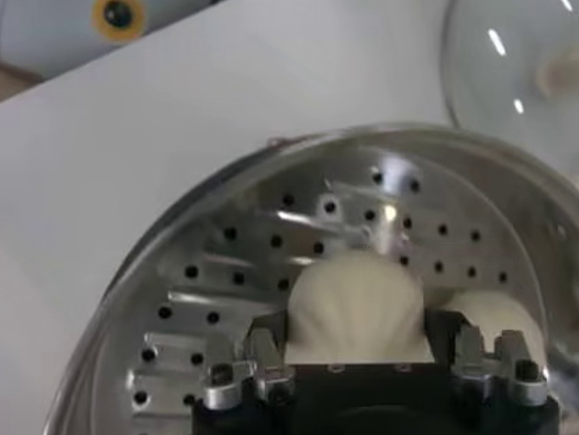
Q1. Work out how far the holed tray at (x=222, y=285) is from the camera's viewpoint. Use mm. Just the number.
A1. 251

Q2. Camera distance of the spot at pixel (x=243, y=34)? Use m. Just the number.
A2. 0.39

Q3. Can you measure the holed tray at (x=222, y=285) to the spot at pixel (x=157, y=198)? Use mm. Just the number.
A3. 158

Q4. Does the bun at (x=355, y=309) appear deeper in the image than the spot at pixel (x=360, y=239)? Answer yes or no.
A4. no

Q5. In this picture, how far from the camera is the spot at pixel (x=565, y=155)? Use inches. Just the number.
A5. 18

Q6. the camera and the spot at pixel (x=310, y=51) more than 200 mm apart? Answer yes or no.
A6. yes

